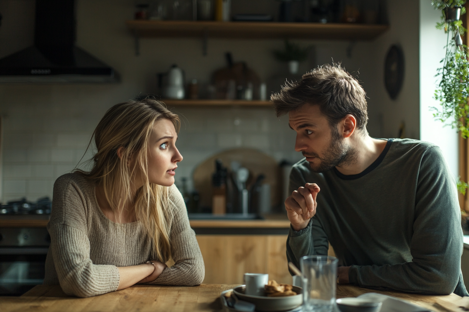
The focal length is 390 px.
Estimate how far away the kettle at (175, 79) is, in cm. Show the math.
Endpoints: (175, 64), (173, 98)
True size ≈ 25.9 cm
Apparent size = √((175 − 173)² + (98 − 64)²) = 34 px
Distance = focal length × true size ÷ apparent size = 390 × 25.9 ÷ 34 = 297.1 cm
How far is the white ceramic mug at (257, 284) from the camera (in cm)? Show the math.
Endpoints: (244, 280), (268, 280)
True size ≈ 6.1 cm
Apparent size = 268 − 244 = 24 px
Distance = focal length × true size ÷ apparent size = 390 × 6.1 ÷ 24 = 99.1 cm
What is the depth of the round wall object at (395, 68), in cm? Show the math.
Endpoints: (393, 44), (393, 99)
True size ≈ 38.5 cm
Apparent size = 99 − 44 = 55 px
Distance = focal length × true size ÷ apparent size = 390 × 38.5 ÷ 55 = 273.0 cm
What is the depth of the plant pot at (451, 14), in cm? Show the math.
Endpoints: (444, 13), (460, 13)
True size ≈ 6.7 cm
Apparent size = 460 − 444 = 16 px
Distance = focal length × true size ÷ apparent size = 390 × 6.7 ÷ 16 = 163.3 cm
